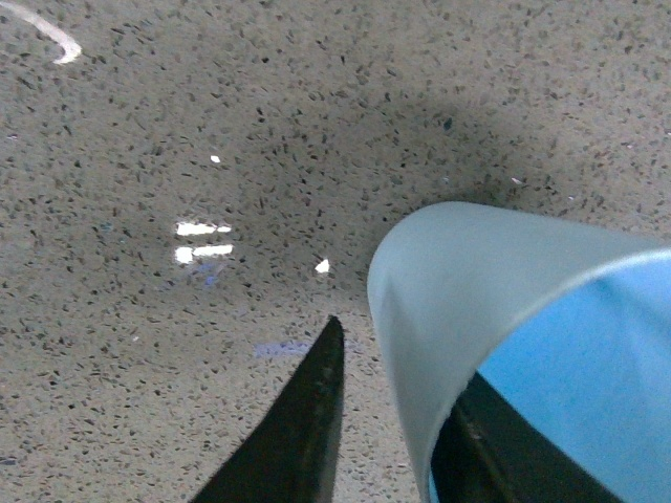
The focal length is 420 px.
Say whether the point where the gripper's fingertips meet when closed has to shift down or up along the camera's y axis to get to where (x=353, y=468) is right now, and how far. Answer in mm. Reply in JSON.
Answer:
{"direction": "down", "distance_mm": 67}

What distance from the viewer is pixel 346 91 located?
13.3 centimetres

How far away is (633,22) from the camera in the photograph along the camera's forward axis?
139mm

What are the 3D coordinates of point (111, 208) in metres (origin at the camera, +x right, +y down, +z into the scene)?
(-0.071, -0.016, 0.132)

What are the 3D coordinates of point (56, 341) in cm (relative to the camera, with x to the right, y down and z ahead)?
(-9.5, 2.9, 14.2)

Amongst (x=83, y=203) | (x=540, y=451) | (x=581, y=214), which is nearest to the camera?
(x=540, y=451)

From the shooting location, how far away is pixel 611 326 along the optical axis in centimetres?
12.8

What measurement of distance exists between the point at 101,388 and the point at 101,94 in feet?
0.327

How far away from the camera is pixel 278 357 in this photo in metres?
0.155

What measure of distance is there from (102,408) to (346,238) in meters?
0.108

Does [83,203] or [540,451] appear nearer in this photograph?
[540,451]

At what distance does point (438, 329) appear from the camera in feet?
0.264

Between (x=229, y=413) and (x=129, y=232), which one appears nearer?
(x=129, y=232)

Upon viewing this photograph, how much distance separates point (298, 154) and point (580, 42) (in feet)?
0.331

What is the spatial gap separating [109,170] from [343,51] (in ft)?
0.267

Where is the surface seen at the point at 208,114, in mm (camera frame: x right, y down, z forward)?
(-39, -44, 129)

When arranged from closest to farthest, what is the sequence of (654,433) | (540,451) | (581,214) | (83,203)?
1. (540,451)
2. (654,433)
3. (83,203)
4. (581,214)

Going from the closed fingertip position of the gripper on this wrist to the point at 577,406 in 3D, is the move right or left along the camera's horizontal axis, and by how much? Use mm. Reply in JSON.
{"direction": "right", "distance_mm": 65}

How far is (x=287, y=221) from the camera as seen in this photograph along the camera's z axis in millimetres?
142

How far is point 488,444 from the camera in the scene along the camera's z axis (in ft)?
0.206

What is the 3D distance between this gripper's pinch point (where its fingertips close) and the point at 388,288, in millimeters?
21

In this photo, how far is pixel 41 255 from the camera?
133mm

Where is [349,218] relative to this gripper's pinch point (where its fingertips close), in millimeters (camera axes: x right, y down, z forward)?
(-4, -35, 42)

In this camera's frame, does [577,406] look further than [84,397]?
No

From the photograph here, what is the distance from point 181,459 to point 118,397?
35 millimetres

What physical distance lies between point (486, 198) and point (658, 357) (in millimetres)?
69

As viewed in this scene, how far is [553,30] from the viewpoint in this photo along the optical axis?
0.136 m
